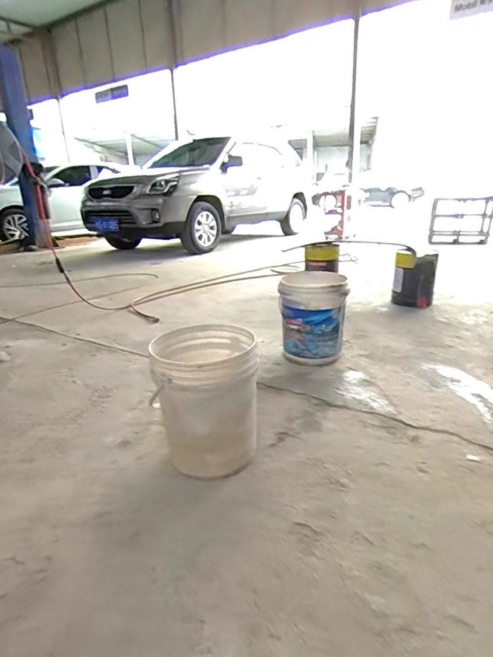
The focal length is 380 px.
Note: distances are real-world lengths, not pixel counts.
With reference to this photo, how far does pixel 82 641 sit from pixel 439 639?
2.048 feet

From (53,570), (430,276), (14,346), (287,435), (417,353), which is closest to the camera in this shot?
(53,570)

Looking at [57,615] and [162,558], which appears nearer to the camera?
[57,615]

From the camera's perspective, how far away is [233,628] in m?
0.696

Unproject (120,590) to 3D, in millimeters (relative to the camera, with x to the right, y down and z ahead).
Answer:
(-251, 524, 768)

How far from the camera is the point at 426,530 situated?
88.2 cm

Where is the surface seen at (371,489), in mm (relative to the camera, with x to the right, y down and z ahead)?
(329, 424, 1015)

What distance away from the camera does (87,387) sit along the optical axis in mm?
1614

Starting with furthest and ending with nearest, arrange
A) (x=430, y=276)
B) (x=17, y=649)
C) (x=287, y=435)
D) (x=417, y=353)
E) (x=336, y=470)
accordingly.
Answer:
1. (x=430, y=276)
2. (x=417, y=353)
3. (x=287, y=435)
4. (x=336, y=470)
5. (x=17, y=649)

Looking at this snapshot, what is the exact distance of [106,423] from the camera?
133.6 cm

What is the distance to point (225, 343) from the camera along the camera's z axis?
46.64 inches

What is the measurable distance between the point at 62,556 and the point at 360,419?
93.5cm

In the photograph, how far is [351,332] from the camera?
201.3cm

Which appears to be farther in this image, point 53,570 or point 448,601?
point 53,570

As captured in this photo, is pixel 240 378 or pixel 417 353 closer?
pixel 240 378

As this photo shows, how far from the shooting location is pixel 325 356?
1.675m

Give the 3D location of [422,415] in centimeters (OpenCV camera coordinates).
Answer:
(59.9, 29.7, 130.9)

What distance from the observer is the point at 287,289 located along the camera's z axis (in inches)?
64.39

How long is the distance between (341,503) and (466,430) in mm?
526

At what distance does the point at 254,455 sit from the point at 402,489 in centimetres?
41.0

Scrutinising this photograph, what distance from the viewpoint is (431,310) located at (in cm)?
230.7

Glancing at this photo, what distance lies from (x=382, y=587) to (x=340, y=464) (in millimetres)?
369

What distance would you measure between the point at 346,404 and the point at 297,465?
0.386 meters
